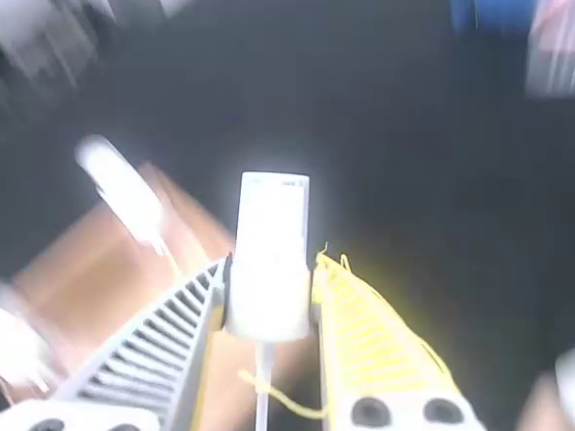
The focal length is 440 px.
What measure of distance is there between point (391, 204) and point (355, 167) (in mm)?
55

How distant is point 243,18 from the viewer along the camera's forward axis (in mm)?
620

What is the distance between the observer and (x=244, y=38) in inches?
23.15

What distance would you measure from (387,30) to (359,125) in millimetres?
171

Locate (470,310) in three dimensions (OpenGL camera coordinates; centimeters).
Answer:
(13.7, -7.1, -33.7)

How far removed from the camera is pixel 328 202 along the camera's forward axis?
414 millimetres

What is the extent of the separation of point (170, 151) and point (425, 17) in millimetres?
360

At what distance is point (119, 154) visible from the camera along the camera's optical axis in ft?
1.609

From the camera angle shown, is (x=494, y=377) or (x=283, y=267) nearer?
(x=283, y=267)

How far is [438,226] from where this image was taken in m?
0.382

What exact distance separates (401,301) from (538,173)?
17.7 centimetres

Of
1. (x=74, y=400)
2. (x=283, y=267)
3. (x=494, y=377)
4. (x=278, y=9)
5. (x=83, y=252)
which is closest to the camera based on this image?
(x=74, y=400)

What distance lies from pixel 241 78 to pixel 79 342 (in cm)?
34.0

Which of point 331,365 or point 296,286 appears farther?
point 296,286

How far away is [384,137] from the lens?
1.475ft

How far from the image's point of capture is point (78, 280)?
39.5 cm

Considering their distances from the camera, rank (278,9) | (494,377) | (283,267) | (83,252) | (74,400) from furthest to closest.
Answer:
1. (278,9)
2. (83,252)
3. (494,377)
4. (283,267)
5. (74,400)

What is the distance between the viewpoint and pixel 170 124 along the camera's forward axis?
19.96 inches

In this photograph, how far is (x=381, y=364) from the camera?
0.092 metres

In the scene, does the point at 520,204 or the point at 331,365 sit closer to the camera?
the point at 331,365

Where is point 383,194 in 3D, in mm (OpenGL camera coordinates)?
(88, 19, -410)

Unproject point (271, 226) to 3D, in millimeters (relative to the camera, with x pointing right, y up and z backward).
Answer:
(-4, -3, -127)

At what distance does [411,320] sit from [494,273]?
7.7cm
